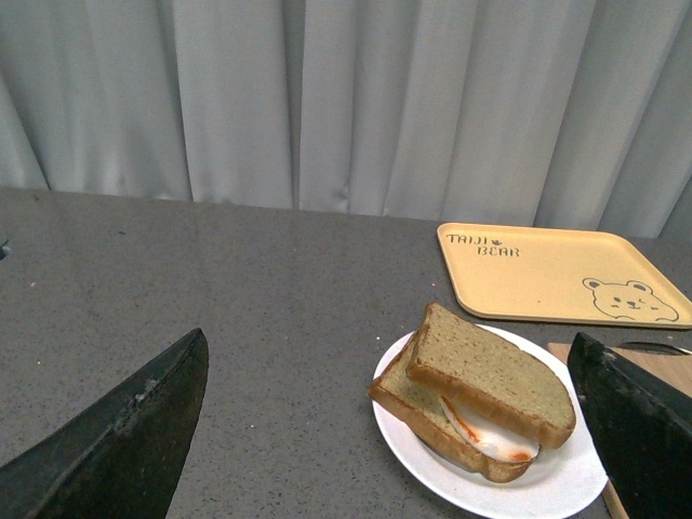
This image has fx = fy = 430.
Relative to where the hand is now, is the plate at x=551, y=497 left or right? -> right
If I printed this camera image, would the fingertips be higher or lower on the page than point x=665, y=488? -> higher
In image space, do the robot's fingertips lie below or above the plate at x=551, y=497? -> above
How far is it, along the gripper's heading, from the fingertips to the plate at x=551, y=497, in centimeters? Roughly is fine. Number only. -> 11
